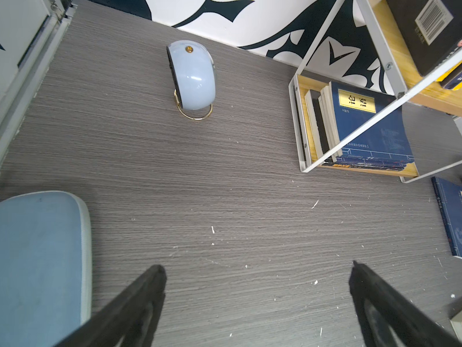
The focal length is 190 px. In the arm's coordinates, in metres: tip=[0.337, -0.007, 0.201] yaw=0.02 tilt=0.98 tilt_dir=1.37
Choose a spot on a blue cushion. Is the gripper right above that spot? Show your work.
Blue cushion: pixel (31, 233)
Going straight down, the gripper lands at: (207, 276)
Offset right in the image ≈ -0.170 m
Offset up in the image ≈ 0.034 m
Image right, in the arm's axes = (cos(yaw), sin(yaw)) = (cos(0.02), sin(0.02)) = (1.000, 0.020)
Image up, in the arm's axes = (-sin(yaw), cos(yaw)) = (-0.020, 1.000)
Move = offset right × image right + offset up × image up = -0.170 × (1.000, 0.020) + 0.034 × (-0.020, 1.000) = (-0.171, 0.031) m
Target = tip + move = (0.337, -0.007) + (-0.171, 0.031) = (0.166, 0.024) m
Length of the move = √((-0.171)² + 0.031²) = 0.174 m
Lined up (within 0.02 m)? 0.174 ≥ 0.02, so no
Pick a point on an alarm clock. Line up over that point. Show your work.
Alarm clock: pixel (191, 60)
Going straight down, the gripper lands at: (207, 276)
Offset right in the image ≈ -0.060 m
Offset up in the image ≈ 0.232 m
Image right, in the arm's axes = (cos(yaw), sin(yaw)) = (cos(0.02), sin(0.02)) = (1.000, 0.020)
Image up, in the arm's axes = (-sin(yaw), cos(yaw)) = (-0.020, 1.000)
Move = offset right × image right + offset up × image up = -0.060 × (1.000, 0.020) + 0.232 × (-0.020, 1.000) = (-0.065, 0.231) m
Target = tip + move = (0.337, -0.007) + (-0.065, 0.231) = (0.272, 0.224) m
Length of the move = √((-0.065)² + 0.231²) = 0.240 m
Lined up before moving (within 0.02 m)? 0.240 ≥ 0.02, so no
